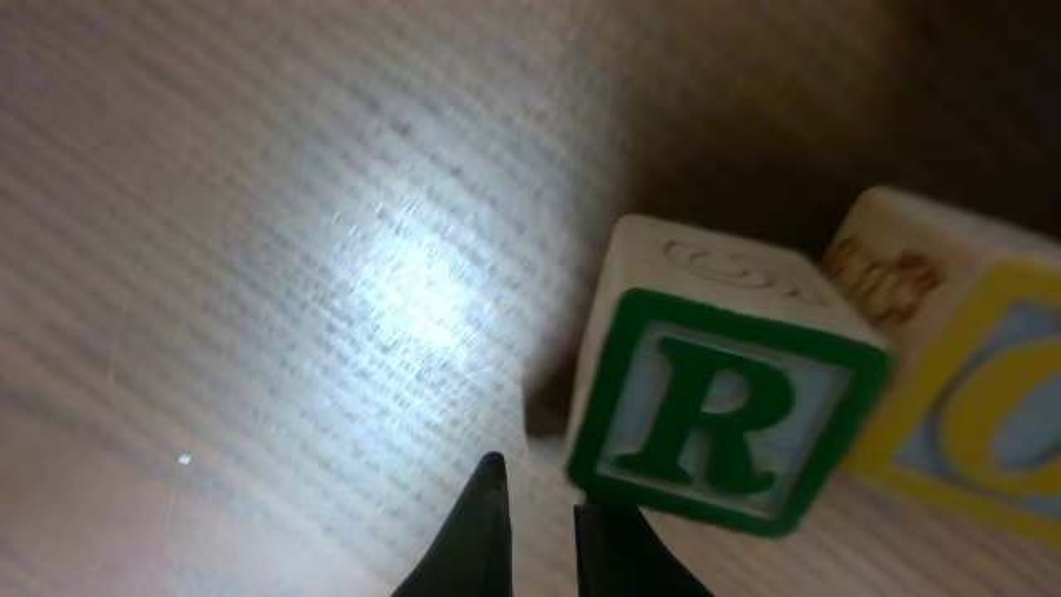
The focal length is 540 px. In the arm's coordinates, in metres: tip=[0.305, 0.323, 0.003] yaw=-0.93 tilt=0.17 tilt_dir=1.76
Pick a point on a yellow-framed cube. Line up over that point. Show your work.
Yellow-framed cube: pixel (978, 413)
Spot straight below the gripper: (533, 451)
Error right in the picture ≈ 0.052 m
Error up in the picture ≈ 0.035 m
Picture right, in the arm's axes = (cos(yaw), sin(yaw)) = (cos(-0.93), sin(-0.93)) = (0.598, -0.802)
Picture up, in the arm's axes = (-sin(yaw), cos(yaw)) = (0.802, 0.598)
Move = error right × picture right + error up × picture up = 0.052 × (0.598, -0.802) + 0.035 × (0.802, 0.598) = (0.059, -0.021) m
New position = tip + move = (0.305, 0.323) + (0.059, -0.021) = (0.364, 0.302) m
Length of the move = √(0.059² + (-0.021)²) = 0.063 m
Lined up before moving (within 0.02 m)? 0.063 ≥ 0.02, so no
